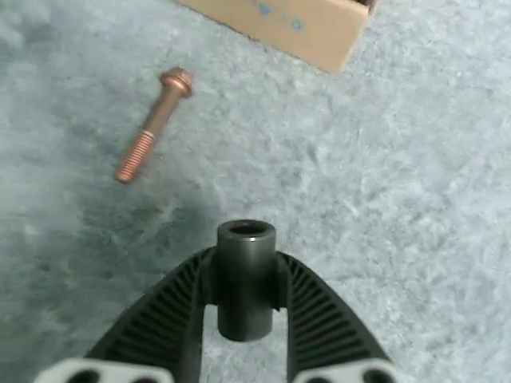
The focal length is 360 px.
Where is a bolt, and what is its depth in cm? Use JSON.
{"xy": [176, 80], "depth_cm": 20.6}
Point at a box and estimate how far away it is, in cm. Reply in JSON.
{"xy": [318, 31], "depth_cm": 22.4}
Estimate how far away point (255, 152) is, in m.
0.21
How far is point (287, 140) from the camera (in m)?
0.22
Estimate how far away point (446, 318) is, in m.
0.19
